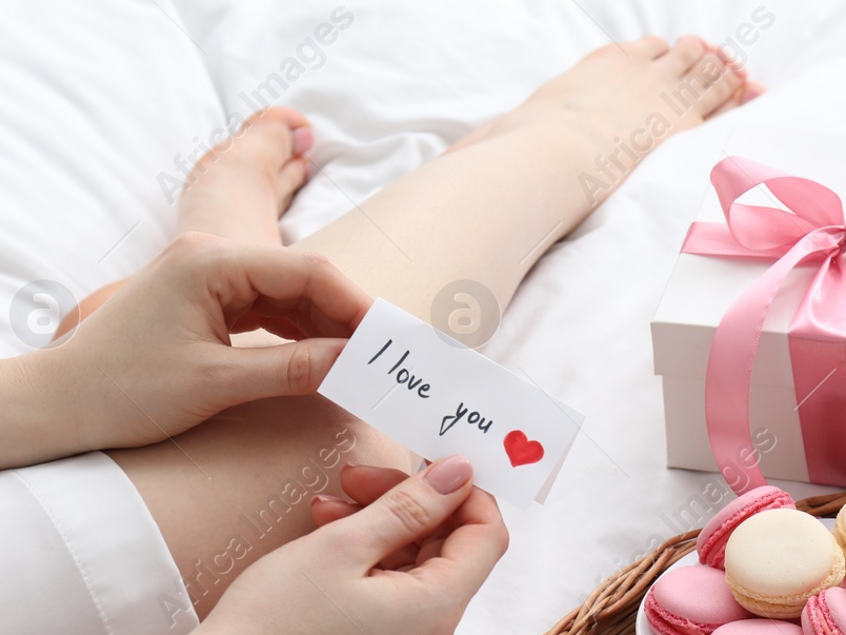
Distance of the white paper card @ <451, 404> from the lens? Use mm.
Close to 801 mm.
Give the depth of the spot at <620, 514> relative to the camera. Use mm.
Roughly 1021 mm from the viewpoint.
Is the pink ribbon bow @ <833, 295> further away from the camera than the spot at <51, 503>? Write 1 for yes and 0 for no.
1
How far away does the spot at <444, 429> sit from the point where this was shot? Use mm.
Somewhere near 804 mm.
